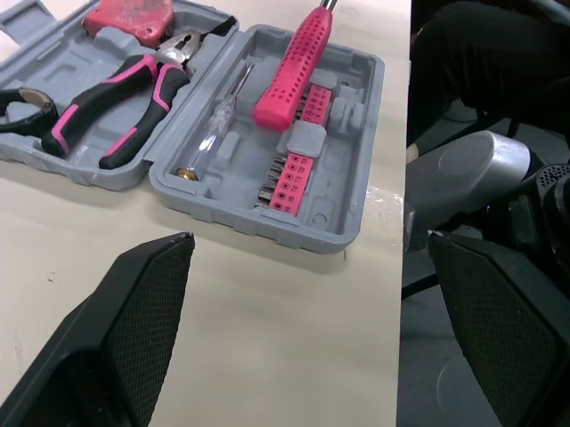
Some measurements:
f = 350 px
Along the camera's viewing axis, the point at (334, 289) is 18.6 cm out.
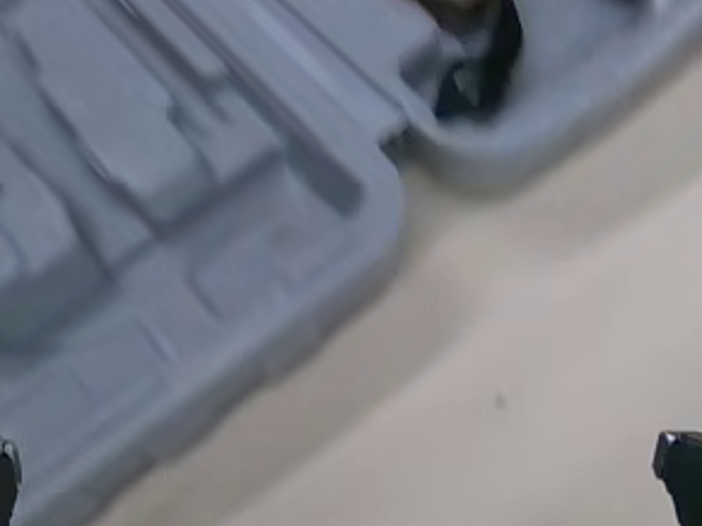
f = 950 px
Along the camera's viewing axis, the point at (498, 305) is 17.8 cm out.
